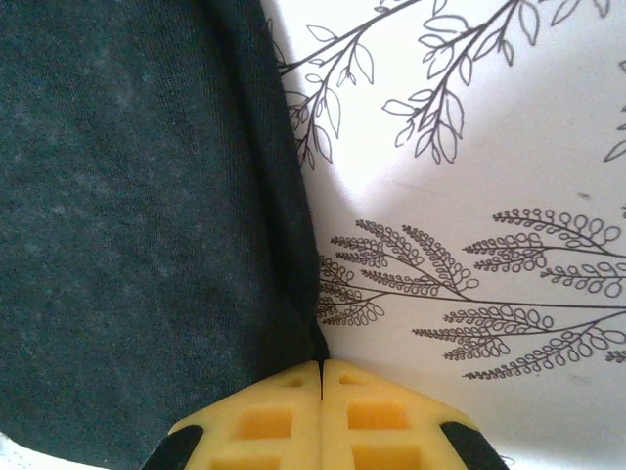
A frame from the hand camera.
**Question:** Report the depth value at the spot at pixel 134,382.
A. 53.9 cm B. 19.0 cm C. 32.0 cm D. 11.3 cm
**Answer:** D.

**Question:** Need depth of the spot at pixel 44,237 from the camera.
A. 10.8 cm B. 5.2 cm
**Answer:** A.

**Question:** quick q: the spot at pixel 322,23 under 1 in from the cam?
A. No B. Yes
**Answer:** A.

